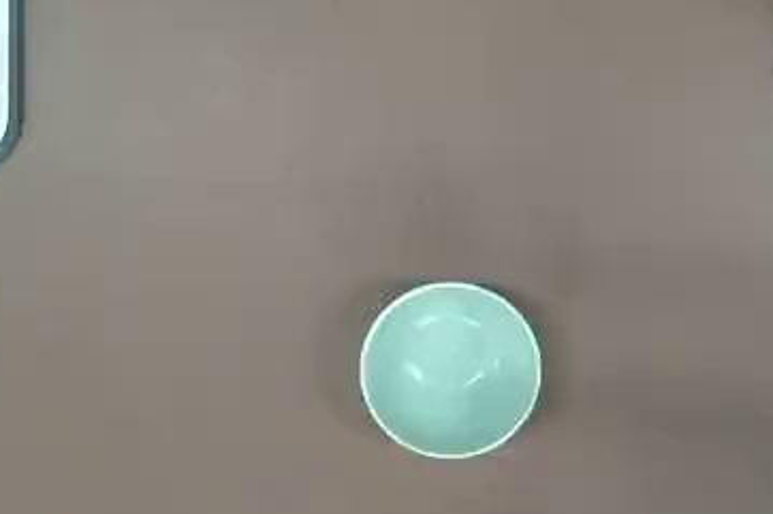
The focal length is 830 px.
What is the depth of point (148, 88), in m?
0.582
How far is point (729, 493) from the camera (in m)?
0.617
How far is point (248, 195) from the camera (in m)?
0.592
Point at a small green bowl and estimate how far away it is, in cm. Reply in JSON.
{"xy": [451, 355], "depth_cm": 59.7}
